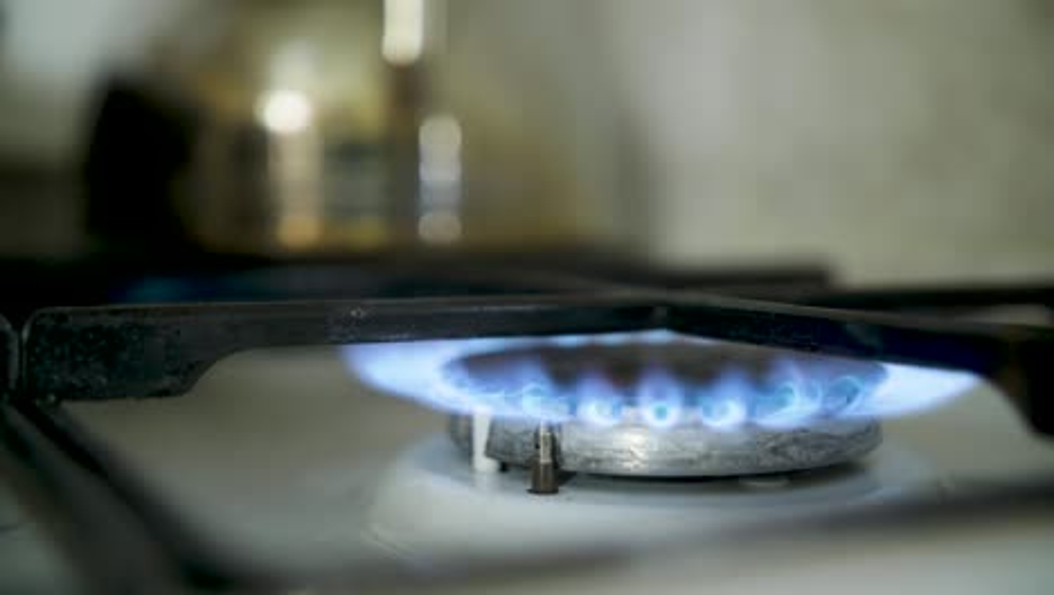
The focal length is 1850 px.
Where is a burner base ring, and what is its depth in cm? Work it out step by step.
Pixel: (679, 447)
Edges: (453, 438), (872, 447)
Apparent size = √((872 - 453)² + (447 - 438)²) = 419 px
True size ≈ 6.9 cm
Distance from the camera = focal length · true size / apparent size = 1850 · 6.9 / 419 = 30.5 cm
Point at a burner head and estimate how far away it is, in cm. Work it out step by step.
Pixel: (674, 409)
Edges: (449, 382), (877, 427)
Apparent size = √((877 - 449)² + (427 - 382)²) = 430 px
True size ≈ 7.3 cm
Distance from the camera = focal length · true size / apparent size = 1850 · 7.3 / 430 = 31.4 cm
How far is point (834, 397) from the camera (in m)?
0.320
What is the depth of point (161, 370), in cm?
30.9
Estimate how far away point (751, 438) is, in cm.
30.3
